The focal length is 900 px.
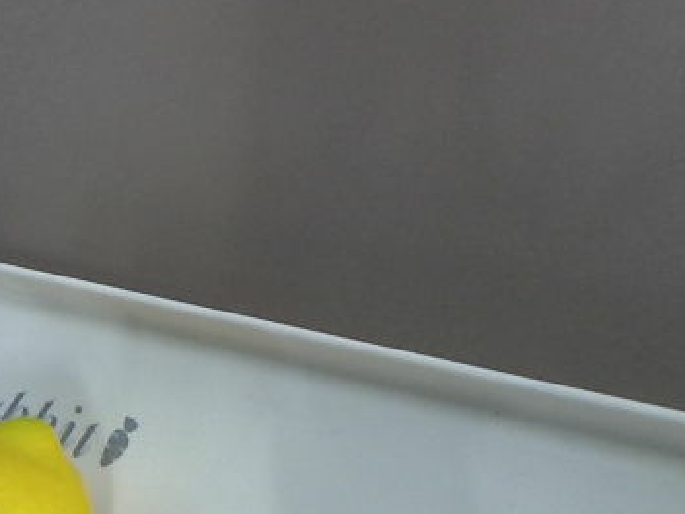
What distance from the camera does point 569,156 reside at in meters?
0.269

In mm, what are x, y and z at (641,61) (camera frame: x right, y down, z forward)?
(89, -59, 269)

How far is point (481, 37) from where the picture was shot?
0.935 feet

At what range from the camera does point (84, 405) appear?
0.291 metres

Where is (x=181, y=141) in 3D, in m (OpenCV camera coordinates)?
(-0.056, -0.040, 0.307)

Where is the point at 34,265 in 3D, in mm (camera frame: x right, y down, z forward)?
(-108, 3, 312)

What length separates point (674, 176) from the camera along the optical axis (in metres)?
0.259

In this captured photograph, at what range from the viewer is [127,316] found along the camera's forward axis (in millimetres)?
292

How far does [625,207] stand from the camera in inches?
10.28

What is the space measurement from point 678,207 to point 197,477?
160mm

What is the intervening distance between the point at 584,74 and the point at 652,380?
0.092 m

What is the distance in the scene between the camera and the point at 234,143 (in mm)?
301

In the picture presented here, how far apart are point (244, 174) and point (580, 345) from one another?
11.9 cm

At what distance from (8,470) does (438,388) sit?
0.389ft

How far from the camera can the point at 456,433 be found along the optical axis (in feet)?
0.845

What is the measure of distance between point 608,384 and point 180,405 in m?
0.126

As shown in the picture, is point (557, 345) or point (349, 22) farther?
point (349, 22)

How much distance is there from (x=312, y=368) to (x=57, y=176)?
121 millimetres

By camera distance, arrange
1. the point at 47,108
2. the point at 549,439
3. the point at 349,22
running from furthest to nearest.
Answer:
1. the point at 47,108
2. the point at 349,22
3. the point at 549,439

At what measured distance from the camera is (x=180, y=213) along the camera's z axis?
0.986ft

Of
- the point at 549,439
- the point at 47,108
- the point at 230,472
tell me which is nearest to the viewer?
the point at 549,439

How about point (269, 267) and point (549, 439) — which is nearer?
point (549, 439)
